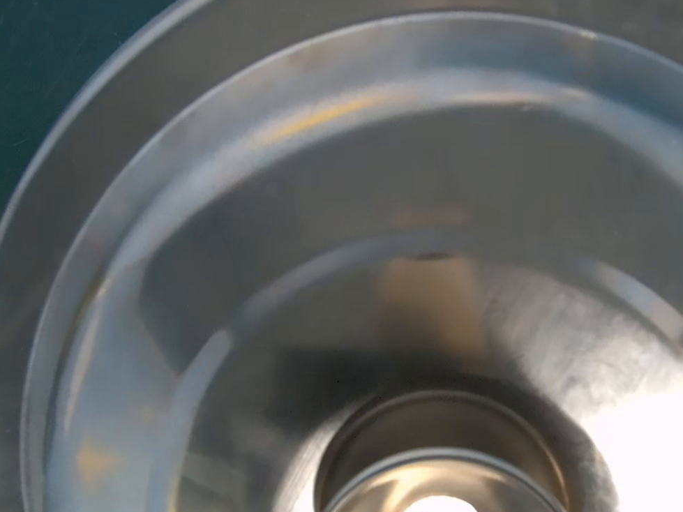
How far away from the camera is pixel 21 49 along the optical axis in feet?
1.01

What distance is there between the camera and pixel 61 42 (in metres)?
0.30

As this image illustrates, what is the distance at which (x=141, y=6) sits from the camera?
0.945 feet

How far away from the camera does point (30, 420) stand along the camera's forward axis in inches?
5.42

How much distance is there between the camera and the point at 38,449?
13.9cm

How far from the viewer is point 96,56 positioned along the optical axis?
0.30m

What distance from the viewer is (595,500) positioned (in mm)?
110

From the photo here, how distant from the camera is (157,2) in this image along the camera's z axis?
0.938 ft

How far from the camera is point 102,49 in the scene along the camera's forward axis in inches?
11.67
